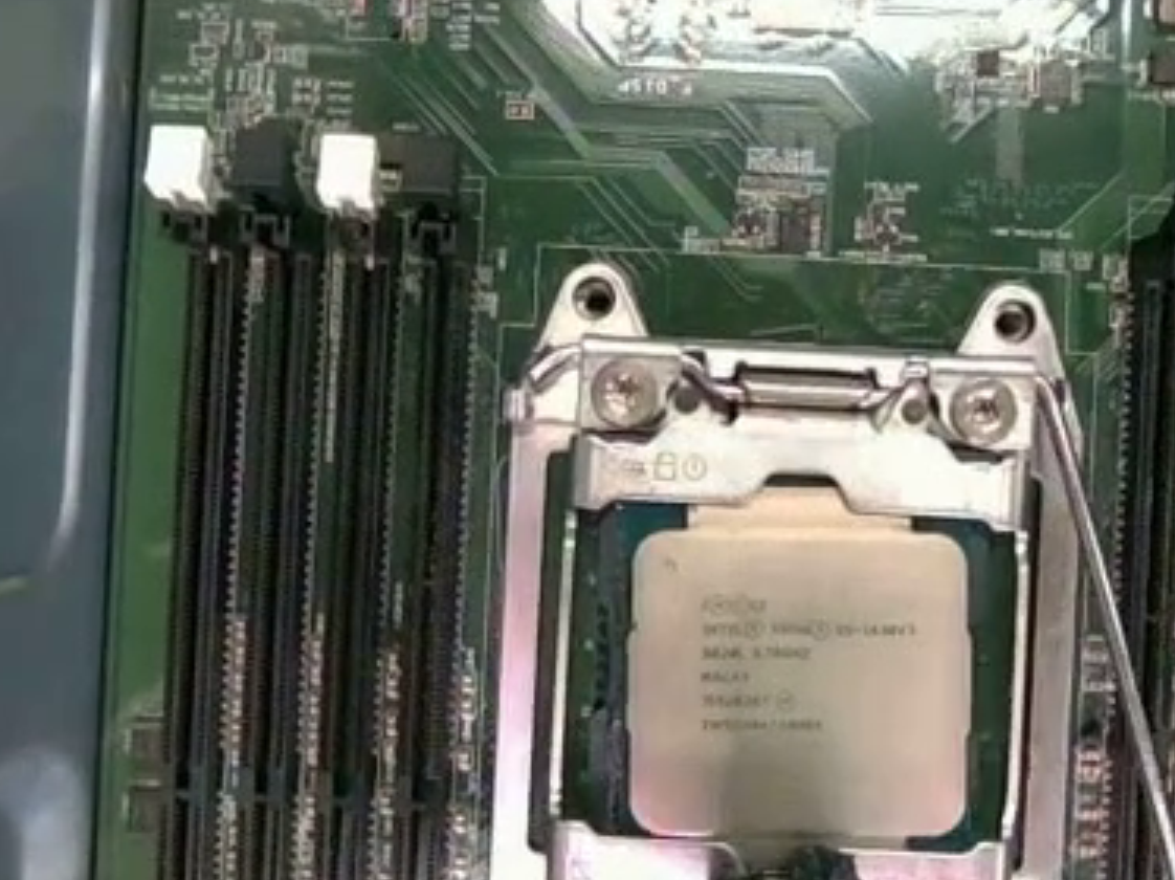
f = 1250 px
Give me the width of the cpu at (796, 674), please. Use centimetres.
=> 4.3
what's the real distance the cpu at (796, 674) to the thin lever at (1132, 715)
Use centimetres.
=> 4.7
